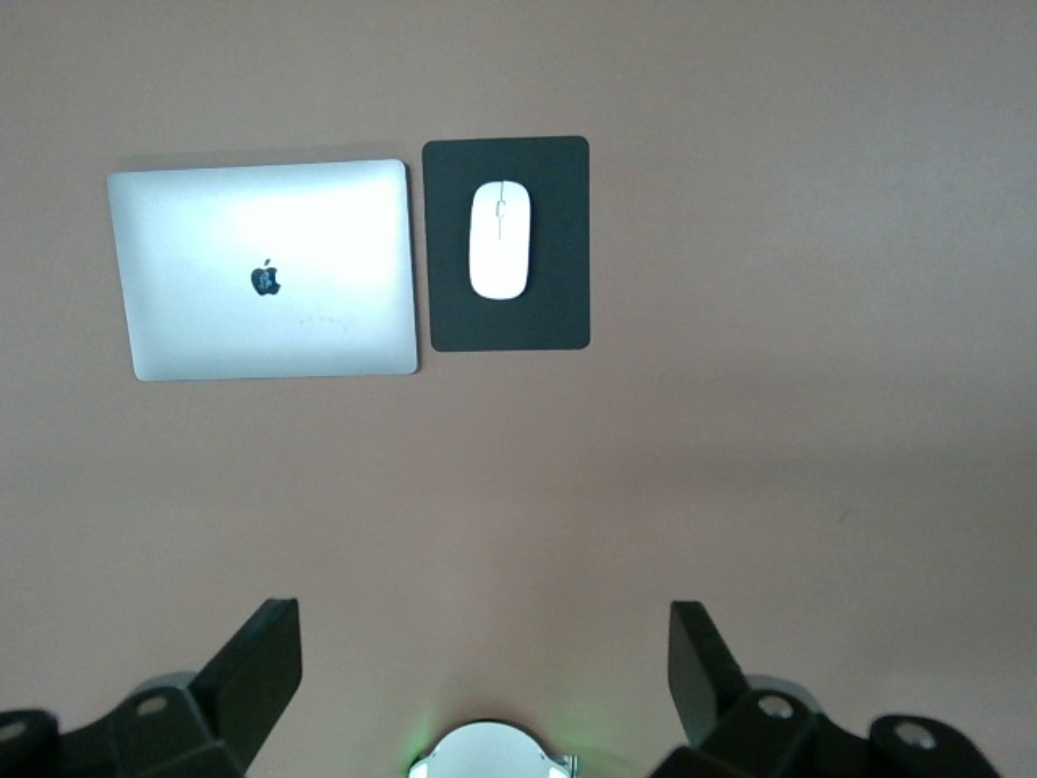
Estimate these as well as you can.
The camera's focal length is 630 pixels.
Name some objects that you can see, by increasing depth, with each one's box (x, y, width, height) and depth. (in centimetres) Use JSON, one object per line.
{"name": "white computer mouse", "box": [470, 180, 61, 120], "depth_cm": 60.2}
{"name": "silver laptop", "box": [109, 160, 309, 221], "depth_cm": 63.4}
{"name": "black mouse pad", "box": [423, 136, 167, 216], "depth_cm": 63.9}

